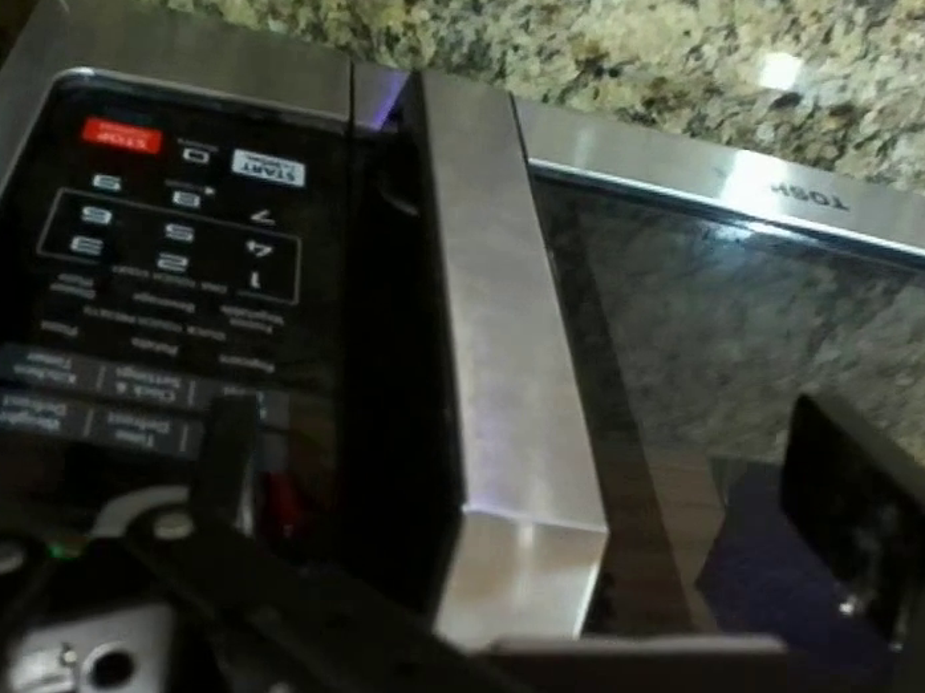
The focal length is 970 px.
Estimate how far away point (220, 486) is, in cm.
12.7
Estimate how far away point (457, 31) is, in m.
0.350
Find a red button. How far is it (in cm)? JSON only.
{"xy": [108, 133], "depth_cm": 27.4}
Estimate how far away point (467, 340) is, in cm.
18.2
